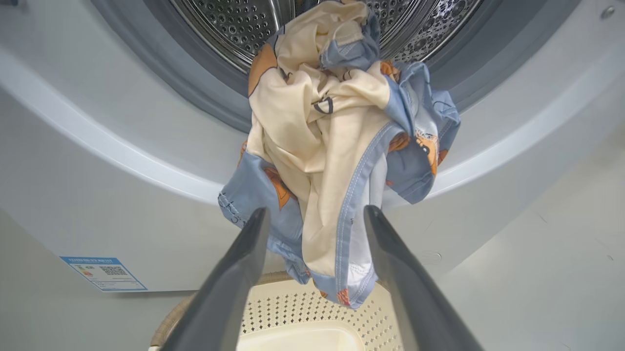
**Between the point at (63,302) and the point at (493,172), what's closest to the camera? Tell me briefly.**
Closer: the point at (493,172)

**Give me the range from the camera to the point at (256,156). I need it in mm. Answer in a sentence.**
That's 170 mm.

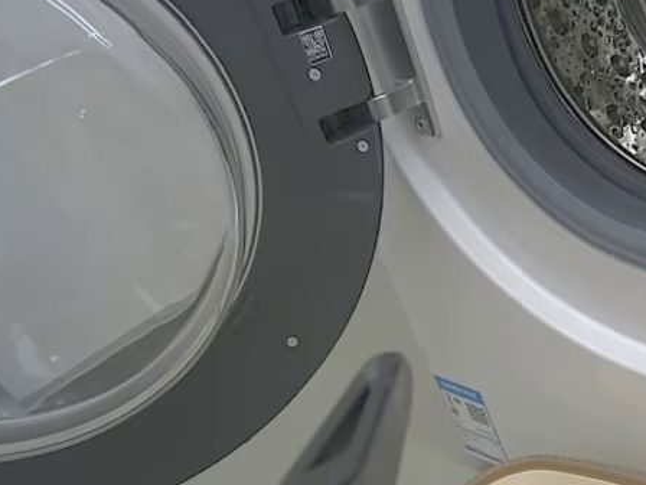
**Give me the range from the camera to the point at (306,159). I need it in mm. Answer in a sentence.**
That's 454 mm.

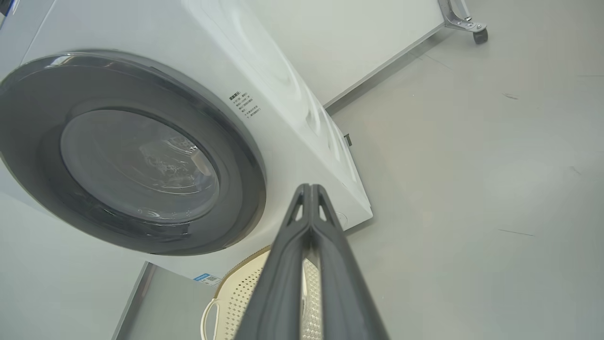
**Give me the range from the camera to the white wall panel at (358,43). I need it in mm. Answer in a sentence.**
That's 836 mm.

